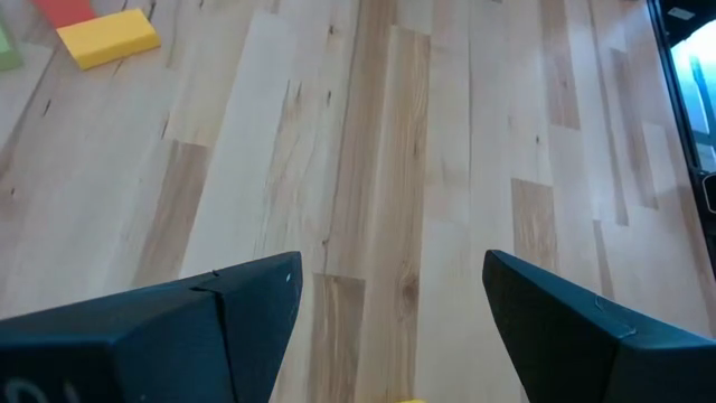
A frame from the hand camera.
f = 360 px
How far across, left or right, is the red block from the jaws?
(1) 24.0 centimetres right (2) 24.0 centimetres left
(2) 24.0 centimetres left
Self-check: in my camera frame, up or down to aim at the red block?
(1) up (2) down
(1) up
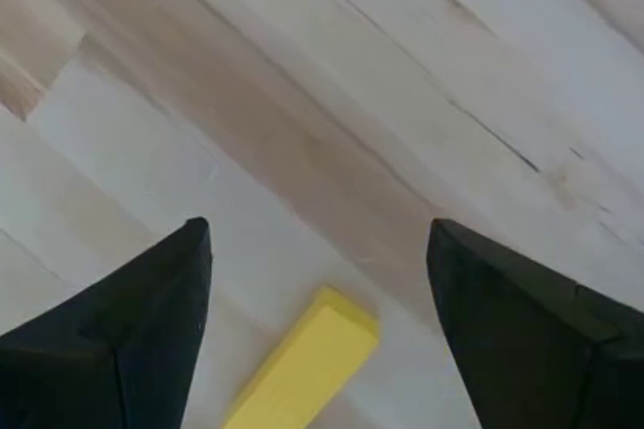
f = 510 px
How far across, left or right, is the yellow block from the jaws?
1.1 centimetres right
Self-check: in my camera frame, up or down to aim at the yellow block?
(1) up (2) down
(2) down
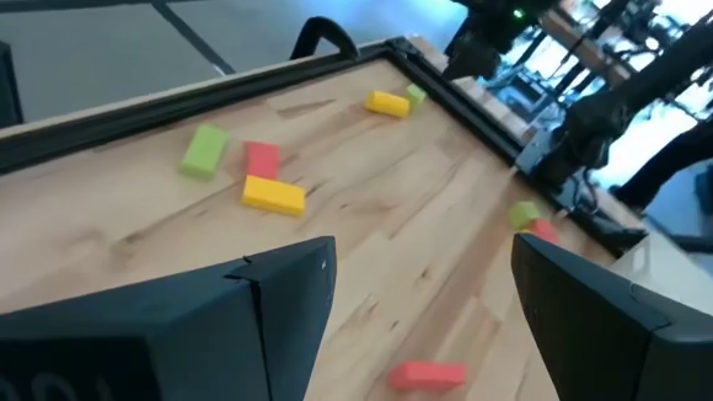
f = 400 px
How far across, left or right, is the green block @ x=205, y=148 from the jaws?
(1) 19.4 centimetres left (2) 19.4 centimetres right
(1) 19.4 centimetres left
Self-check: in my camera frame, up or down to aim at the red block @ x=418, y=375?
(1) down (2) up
(1) down
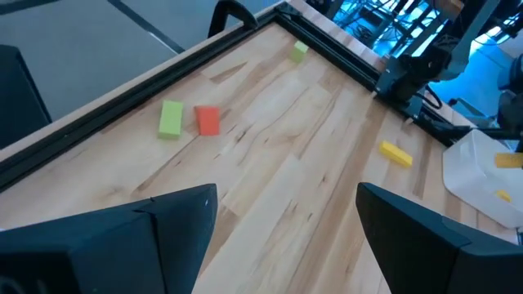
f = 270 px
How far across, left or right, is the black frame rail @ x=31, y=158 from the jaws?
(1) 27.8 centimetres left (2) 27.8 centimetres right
(1) 27.8 centimetres left
